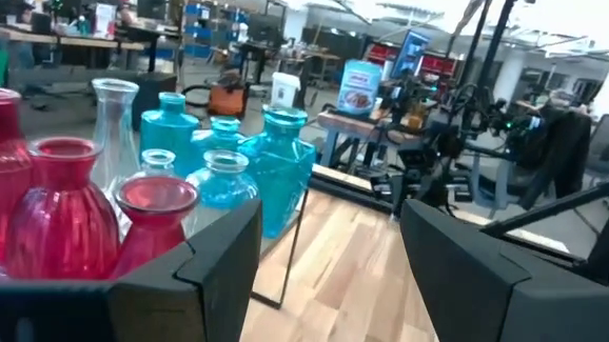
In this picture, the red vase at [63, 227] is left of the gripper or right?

left

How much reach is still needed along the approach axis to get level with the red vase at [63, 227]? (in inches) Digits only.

2.8

